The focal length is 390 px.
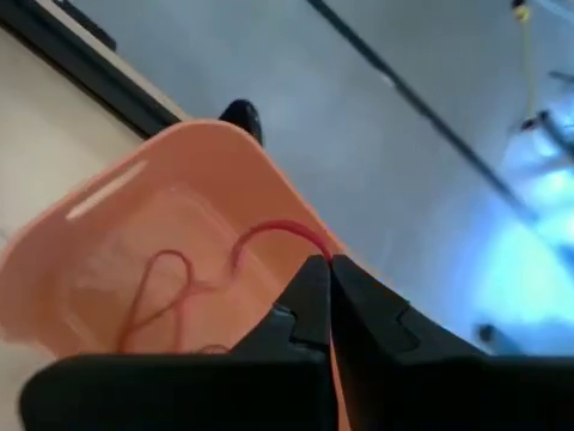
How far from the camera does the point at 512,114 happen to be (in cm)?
208.6

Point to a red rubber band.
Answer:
(163, 297)

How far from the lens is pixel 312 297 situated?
8.1 cm

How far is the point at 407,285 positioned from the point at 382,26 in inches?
44.49

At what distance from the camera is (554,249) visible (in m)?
2.027

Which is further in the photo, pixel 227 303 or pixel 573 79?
pixel 573 79

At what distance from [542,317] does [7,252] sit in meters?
2.213

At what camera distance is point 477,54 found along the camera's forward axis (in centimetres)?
204.2

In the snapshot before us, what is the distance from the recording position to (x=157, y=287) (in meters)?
0.251

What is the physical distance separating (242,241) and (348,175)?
3.967 feet

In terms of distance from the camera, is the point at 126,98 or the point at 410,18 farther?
the point at 410,18

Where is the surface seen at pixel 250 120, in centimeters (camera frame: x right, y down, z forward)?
(-2.5, -6.6, 27.1)

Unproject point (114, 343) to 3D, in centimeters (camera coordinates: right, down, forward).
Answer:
(-10.4, 7.7, 23.4)

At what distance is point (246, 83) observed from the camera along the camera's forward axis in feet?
4.317

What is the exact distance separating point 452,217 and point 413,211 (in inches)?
9.30

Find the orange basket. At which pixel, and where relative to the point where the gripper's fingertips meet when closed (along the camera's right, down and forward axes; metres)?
(109, 277), offset (-0.120, 0.020, 0.130)

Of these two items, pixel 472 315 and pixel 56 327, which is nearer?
pixel 56 327

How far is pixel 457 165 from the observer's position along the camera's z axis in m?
1.780

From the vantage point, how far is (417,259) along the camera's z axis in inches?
60.58
